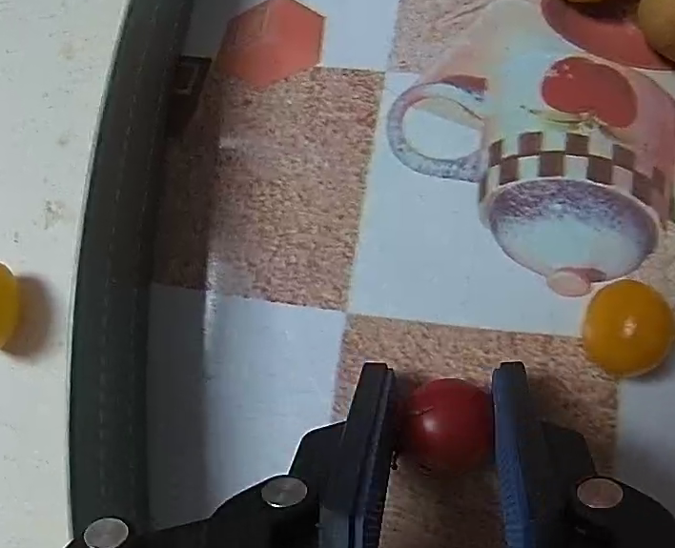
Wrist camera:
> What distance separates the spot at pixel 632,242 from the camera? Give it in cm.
13.0 cm
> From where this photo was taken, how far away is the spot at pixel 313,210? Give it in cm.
14.3 cm
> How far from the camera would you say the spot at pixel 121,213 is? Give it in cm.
12.8 cm
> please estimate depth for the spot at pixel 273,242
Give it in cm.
14.3 cm
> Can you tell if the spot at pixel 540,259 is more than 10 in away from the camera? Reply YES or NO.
NO
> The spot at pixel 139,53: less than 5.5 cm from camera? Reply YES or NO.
NO
